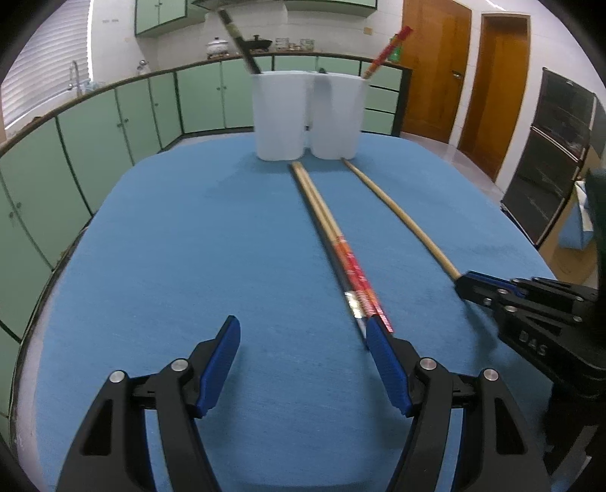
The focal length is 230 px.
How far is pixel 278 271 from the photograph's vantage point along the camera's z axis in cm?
16.4

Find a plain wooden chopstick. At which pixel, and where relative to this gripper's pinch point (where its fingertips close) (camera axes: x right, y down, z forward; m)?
(401, 215), offset (0.099, -0.075, 0.083)

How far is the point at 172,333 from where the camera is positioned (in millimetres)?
125

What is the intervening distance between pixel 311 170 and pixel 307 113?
75mm

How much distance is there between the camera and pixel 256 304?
0.145 meters

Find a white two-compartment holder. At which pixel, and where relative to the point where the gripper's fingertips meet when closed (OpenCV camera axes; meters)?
(306,113), offset (0.006, -0.210, 0.115)

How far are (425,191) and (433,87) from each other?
8.571 ft

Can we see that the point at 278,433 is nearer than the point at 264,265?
Yes

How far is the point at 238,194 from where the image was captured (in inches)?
9.08

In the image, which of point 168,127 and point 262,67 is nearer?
point 262,67

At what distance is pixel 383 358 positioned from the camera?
3.43 inches

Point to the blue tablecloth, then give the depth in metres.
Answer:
[189, 246], 0.178 metres

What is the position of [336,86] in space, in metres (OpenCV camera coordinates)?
(0.040, -0.197, 0.213)

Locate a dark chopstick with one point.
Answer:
(238,39)

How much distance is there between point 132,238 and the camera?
18.2cm

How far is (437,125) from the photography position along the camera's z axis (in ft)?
6.707

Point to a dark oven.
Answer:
(548, 151)

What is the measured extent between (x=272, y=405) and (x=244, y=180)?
22.7cm

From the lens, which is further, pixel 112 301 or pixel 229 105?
pixel 229 105

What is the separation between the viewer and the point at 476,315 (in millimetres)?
140

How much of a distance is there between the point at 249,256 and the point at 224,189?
0.359ft

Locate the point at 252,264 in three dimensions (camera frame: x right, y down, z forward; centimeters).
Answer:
(-3.6, 0.6, 16.7)
